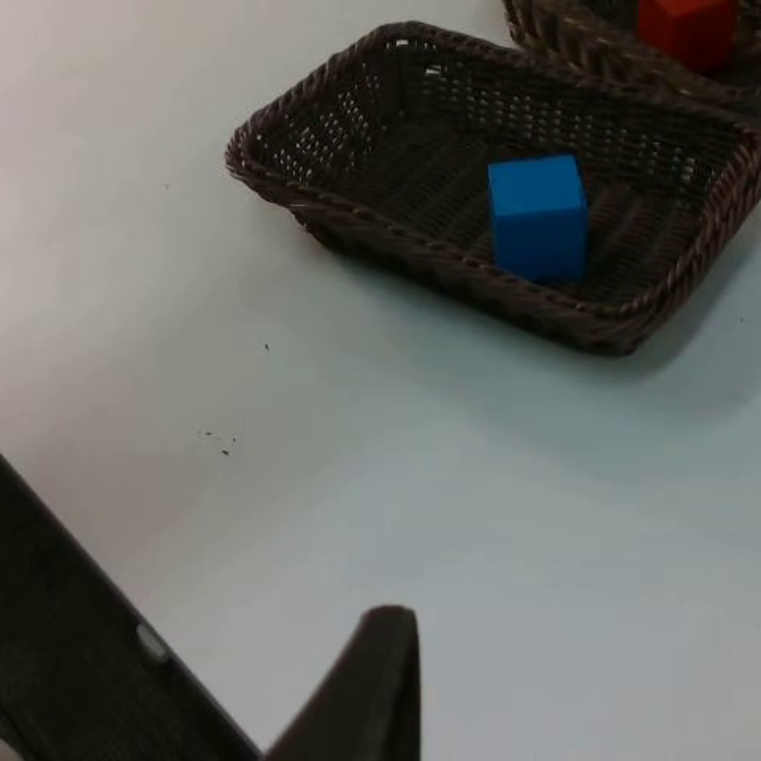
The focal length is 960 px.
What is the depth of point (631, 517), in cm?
46.7
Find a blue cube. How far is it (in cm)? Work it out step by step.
Position in the image: (536, 194)
Endpoints: (493, 223), (585, 216)
Size in pixels = √((585 − 493)² + (223 − 216)²) = 92 px
Real size ≈ 5.0 cm
Depth = focal length × real size / size in pixels = 960 × 5.0 / 92 = 52.2 cm
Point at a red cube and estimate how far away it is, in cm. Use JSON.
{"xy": [692, 30], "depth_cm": 65.9}
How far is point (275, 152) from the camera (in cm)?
60.0
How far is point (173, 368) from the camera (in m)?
0.549
